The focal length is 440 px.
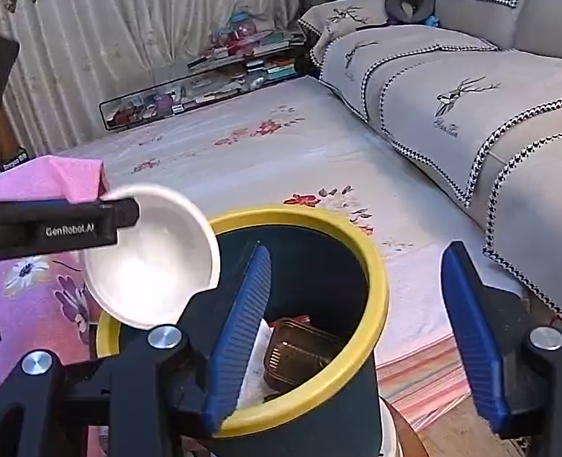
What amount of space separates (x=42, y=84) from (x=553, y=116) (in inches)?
113.02

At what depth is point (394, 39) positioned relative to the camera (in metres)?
1.542

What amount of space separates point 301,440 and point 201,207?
120.9 cm

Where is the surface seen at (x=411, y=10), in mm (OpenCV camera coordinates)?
(608, -1035, 1864)

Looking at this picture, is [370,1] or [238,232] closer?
[238,232]

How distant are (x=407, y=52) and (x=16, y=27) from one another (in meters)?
2.466

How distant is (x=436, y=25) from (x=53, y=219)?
2.020 m

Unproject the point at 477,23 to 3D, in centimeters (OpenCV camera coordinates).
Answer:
(77.4, -80.5, 149.9)

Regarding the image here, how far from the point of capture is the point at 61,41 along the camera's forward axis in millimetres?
2434

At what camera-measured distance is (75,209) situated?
0.184 m

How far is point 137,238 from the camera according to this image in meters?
0.252

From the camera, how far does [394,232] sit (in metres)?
1.092

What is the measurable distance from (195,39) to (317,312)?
2.620 m

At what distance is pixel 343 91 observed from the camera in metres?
1.704

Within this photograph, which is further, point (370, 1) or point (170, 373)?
point (370, 1)

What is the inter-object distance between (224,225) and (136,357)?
1.135 feet

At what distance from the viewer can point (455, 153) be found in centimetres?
93.8

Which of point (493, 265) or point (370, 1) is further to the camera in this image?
point (370, 1)

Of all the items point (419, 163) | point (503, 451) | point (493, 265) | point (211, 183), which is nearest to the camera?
point (503, 451)

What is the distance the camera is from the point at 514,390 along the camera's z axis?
6.7 cm

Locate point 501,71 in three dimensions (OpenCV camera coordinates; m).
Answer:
(0.587, -0.409, 1.026)

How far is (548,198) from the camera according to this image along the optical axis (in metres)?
0.658

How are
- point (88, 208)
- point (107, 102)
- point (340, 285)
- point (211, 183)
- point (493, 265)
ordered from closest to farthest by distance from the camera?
point (88, 208), point (340, 285), point (493, 265), point (211, 183), point (107, 102)
